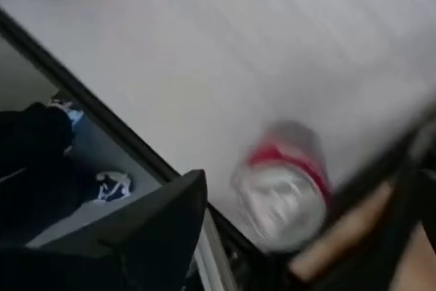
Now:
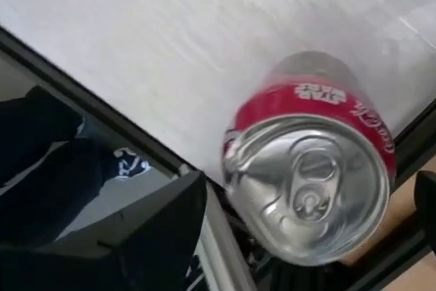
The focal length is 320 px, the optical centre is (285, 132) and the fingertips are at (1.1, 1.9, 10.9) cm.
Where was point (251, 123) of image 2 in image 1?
[255, 162]
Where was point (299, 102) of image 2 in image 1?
[279, 154]
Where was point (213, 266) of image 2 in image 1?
[207, 269]
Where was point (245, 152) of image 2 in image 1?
[250, 178]
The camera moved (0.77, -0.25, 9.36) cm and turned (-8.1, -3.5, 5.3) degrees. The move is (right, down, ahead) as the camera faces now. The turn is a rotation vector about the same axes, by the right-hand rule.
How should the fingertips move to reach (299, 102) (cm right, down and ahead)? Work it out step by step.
Match in image 1: (279, 154)
Lens distortion: small
Without the rotation = (279, 154) rotated by (8.1, 3.5, -5.3) degrees = (299, 108)
Disparity in y = 108 - 102 = 6 px, too small to triangulate
Estimated depth: about 10.7 cm
Right of the camera = (x - centre x) * depth / focal length = (299 - 285) * 10.7 / 320 = 0.5 cm
Down from the camera = (y - centre y) * depth / focal length = (102 - 132) * 10.7 / 320 = -1.0 cm
Offset = (right, down, depth) - fingertips = (0.5, -1.0, 10.7) - (1.1, 1.9, 10.9) = (-0.6, -2.9, -0.2) cm
Between the fingers? no
